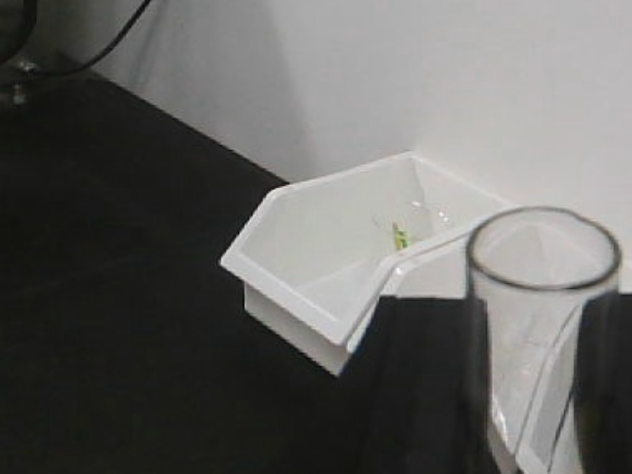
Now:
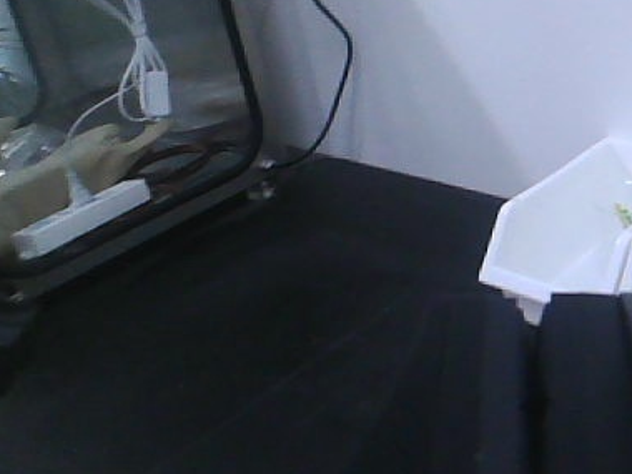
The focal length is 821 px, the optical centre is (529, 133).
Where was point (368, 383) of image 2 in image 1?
[48, 348]
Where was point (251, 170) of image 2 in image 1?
[5, 67]
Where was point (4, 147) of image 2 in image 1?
out of view
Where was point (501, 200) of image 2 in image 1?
[278, 183]
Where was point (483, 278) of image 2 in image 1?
[224, 263]
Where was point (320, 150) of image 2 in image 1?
[97, 69]
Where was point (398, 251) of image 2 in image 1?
[144, 207]
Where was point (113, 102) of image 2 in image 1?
out of view
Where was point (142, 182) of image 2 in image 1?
out of view
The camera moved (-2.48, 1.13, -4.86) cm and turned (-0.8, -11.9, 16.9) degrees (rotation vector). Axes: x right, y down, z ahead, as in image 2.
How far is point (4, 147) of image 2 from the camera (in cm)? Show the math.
In image 1: out of view, so can't triangulate
Estimated depth ≈ 98.0 cm
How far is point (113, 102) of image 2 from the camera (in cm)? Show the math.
In image 1: out of view, so can't triangulate
Estimated depth ≈ 105.4 cm
